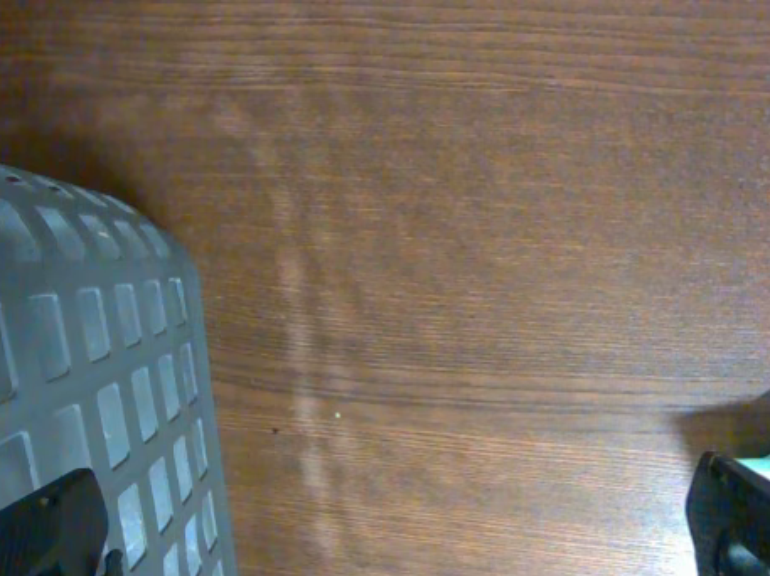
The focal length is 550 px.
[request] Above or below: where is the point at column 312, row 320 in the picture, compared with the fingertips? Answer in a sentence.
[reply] In the picture, the point at column 312, row 320 is above the fingertips.
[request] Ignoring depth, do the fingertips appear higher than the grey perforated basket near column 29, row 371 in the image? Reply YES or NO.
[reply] NO.
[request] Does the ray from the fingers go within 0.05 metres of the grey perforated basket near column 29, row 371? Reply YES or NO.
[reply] NO
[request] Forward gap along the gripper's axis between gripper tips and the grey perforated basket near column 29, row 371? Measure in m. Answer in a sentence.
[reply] I'd say 0.054 metres.
